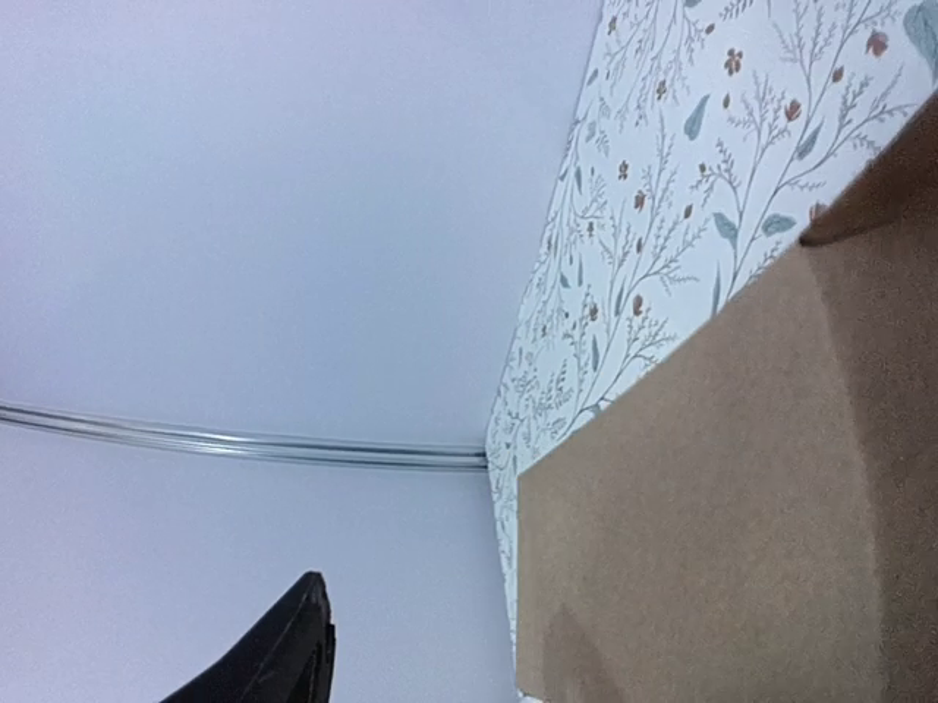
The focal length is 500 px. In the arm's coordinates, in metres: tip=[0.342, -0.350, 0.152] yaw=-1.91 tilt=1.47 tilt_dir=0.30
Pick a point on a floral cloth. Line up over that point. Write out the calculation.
Floral cloth: pixel (727, 116)
Going straight down, the gripper lands at: (903, 536)
Error right in the image ≈ -0.010 m
Error up in the image ≈ 0.218 m
Image right, in the arm's axes = (cos(yaw), sin(yaw)) = (cos(-1.91), sin(-1.91)) = (-0.333, -0.943)
Image up, in the arm's axes = (-sin(yaw), cos(yaw)) = (0.943, -0.333)
Move = error right × image right + error up × image up = -0.010 × (-0.333, -0.943) + 0.218 × (0.943, -0.333) = (0.209, -0.063) m
New position = tip + move = (0.342, -0.350) + (0.209, -0.063) = (0.551, -0.413) m
Distance to move = √(0.209² + (-0.063)²) = 0.218 m
Lined up before the move (within 0.02 m)? 0.218 ≥ 0.02, so no
